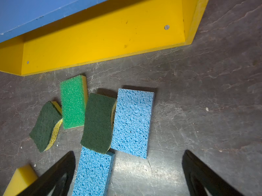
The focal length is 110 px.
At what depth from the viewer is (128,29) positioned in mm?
242

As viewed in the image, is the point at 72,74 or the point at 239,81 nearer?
the point at 239,81

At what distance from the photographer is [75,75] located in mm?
295

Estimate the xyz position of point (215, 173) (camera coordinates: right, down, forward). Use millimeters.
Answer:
(52, 44, 71)

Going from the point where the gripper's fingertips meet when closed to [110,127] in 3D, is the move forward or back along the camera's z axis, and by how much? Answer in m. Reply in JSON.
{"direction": "forward", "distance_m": 0.134}

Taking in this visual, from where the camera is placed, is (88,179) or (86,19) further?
(86,19)

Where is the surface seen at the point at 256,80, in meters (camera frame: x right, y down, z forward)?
(0.198, -0.026, 0.181)

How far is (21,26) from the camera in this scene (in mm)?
148

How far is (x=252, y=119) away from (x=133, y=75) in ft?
0.685

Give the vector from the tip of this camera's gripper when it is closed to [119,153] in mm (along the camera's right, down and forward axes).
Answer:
(-21, 63, 143)

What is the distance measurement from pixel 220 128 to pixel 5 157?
605mm

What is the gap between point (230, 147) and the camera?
184 millimetres

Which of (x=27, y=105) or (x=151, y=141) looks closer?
(x=151, y=141)

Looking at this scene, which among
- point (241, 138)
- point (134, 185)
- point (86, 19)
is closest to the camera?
point (241, 138)

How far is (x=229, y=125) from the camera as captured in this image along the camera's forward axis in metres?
0.187

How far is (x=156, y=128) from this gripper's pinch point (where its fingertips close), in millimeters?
136

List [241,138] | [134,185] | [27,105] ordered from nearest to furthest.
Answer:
[241,138]
[134,185]
[27,105]

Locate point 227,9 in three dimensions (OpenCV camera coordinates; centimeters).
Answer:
(17.2, -14.9, 20.0)

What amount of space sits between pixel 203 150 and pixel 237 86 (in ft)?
0.375

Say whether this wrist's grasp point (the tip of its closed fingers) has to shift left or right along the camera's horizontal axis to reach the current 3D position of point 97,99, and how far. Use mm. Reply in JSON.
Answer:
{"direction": "left", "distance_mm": 68}

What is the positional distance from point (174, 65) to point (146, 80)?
0.200 feet

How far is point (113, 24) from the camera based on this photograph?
0.256 meters

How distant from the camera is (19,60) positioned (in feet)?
1.133

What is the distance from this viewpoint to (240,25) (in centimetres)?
19.2

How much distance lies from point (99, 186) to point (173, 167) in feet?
0.501

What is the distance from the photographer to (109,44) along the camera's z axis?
0.255 metres

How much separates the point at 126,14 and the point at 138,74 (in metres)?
0.133
